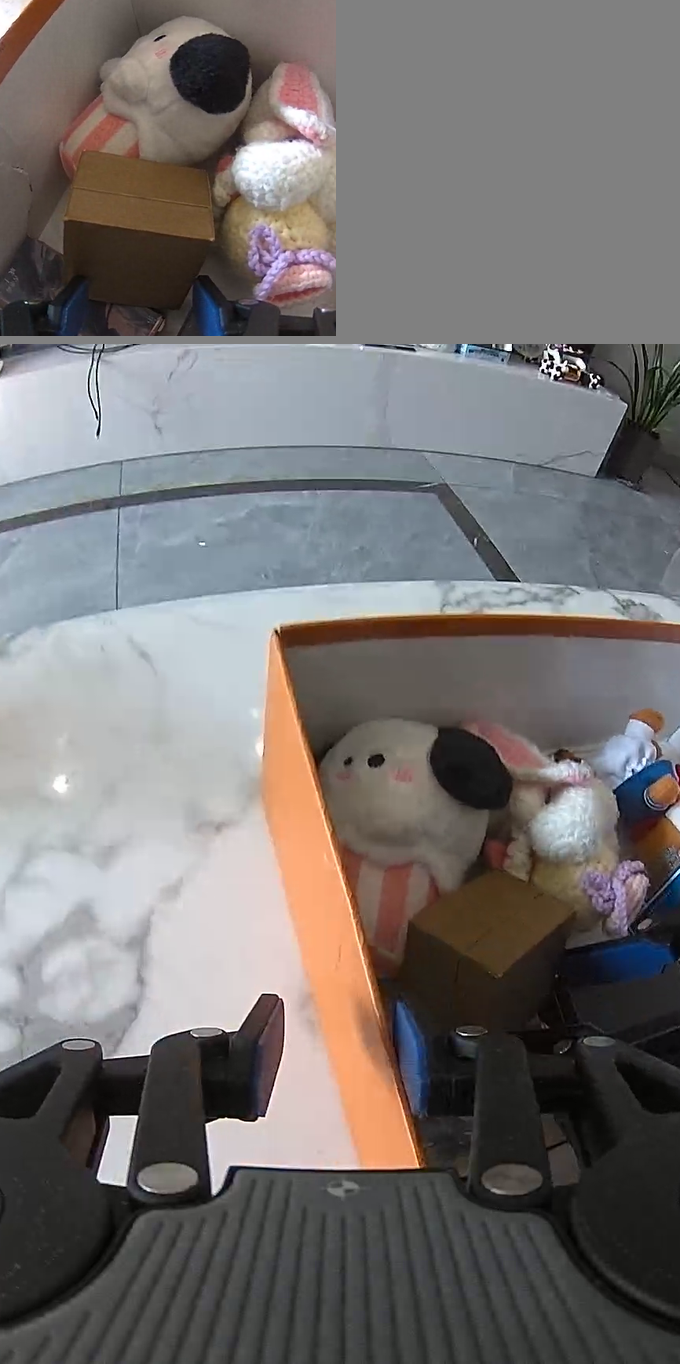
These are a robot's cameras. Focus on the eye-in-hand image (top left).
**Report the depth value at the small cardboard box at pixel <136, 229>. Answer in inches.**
4 inches

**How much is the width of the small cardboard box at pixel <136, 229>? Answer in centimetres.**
4 centimetres

